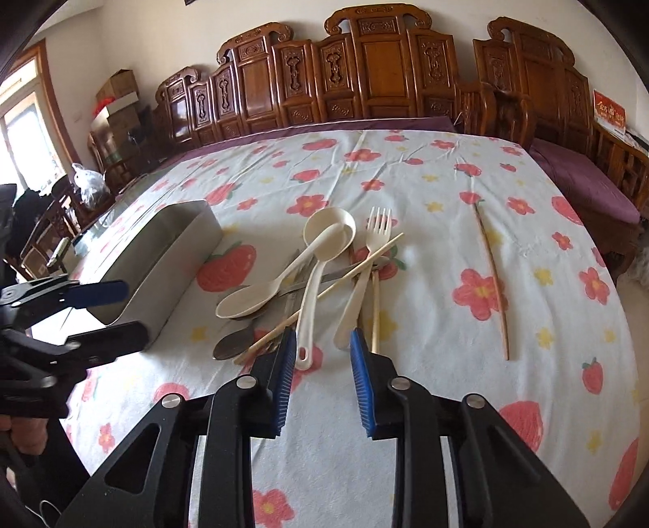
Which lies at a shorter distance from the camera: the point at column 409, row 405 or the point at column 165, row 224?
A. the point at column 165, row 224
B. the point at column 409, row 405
B.
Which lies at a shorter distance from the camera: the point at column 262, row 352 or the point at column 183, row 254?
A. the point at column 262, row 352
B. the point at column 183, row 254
A.
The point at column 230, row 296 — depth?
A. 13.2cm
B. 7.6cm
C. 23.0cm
C.
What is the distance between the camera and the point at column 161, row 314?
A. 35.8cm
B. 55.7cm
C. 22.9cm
C.
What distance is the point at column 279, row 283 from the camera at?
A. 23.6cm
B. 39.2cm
A.
